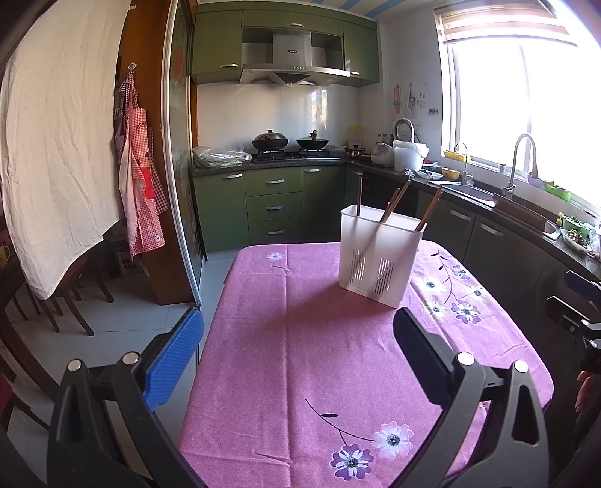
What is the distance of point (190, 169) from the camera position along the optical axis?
1633 millimetres

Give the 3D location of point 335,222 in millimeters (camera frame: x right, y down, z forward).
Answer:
(359, -222, 2145)

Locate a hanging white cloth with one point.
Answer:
[56, 150]

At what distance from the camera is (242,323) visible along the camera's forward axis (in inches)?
14.74

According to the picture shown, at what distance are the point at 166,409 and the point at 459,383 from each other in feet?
3.947

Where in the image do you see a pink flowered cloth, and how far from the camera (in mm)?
[301, 357], 311 mm

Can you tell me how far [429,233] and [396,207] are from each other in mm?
312

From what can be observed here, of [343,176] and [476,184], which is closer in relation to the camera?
[476,184]

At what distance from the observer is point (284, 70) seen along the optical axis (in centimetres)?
149.6

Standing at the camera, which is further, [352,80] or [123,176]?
[352,80]

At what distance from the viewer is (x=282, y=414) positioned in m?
0.228

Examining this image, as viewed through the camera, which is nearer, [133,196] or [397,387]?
[397,387]

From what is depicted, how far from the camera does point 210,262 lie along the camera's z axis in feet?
6.292

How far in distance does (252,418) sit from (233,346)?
0.420 feet

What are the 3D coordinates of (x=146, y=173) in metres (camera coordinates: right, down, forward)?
(-0.776, -0.373, 0.957)

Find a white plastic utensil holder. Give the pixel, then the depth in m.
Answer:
(379, 257), 0.374 m

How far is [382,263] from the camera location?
376 mm

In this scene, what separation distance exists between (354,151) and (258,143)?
929 mm

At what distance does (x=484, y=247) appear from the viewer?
2.549 ft

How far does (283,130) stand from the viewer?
2112 millimetres
